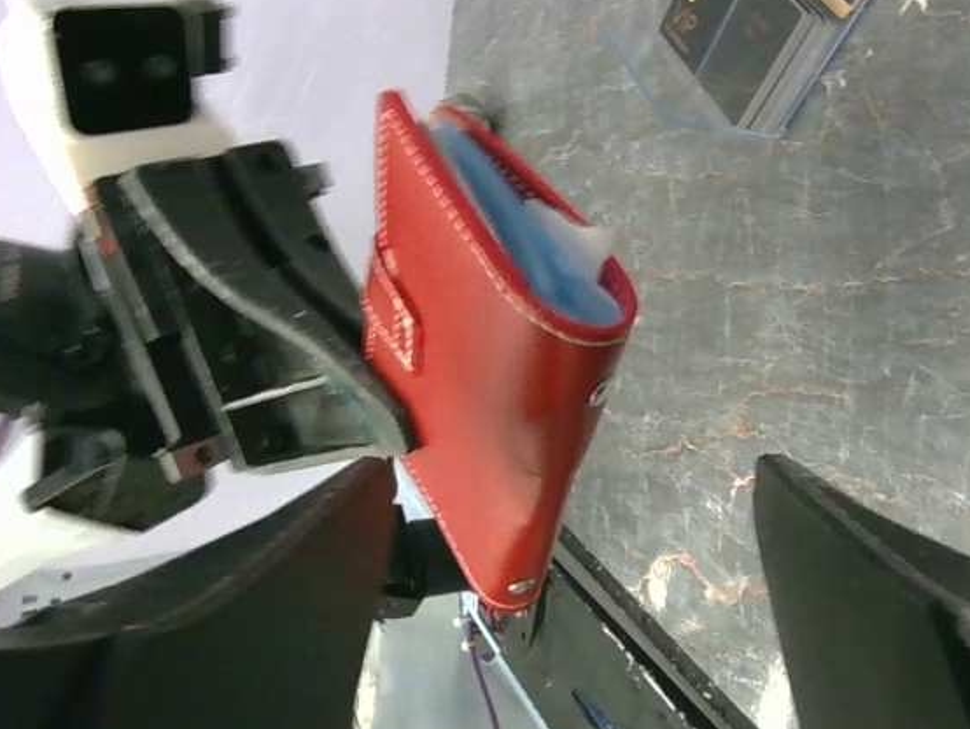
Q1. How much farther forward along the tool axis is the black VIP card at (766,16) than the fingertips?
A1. 0.240 m

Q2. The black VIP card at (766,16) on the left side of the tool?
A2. no

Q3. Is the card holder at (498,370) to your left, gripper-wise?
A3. yes

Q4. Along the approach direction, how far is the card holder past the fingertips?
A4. 0.013 m

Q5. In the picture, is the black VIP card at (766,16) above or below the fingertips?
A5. above

